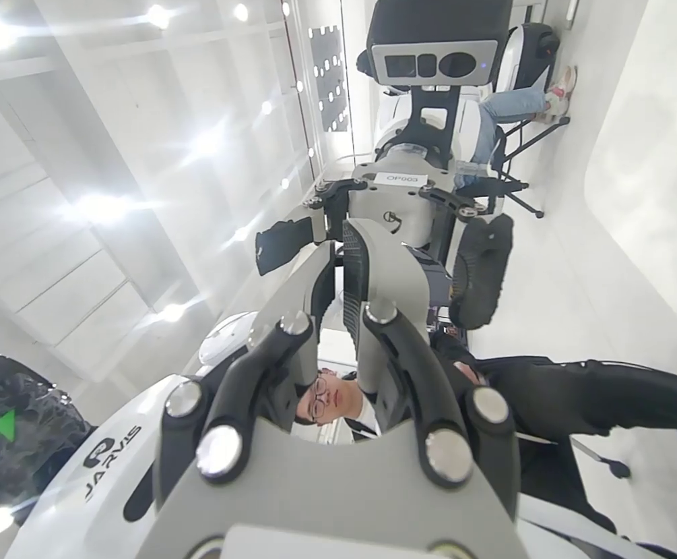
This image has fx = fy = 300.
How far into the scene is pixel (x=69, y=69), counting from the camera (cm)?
250.5 cm
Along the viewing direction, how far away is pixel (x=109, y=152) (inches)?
115.8 in
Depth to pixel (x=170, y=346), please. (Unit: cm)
393.6 cm
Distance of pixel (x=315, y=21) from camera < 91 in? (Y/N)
N
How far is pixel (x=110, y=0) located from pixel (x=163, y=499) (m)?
4.453 m
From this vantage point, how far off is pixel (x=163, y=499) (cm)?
6.3 cm
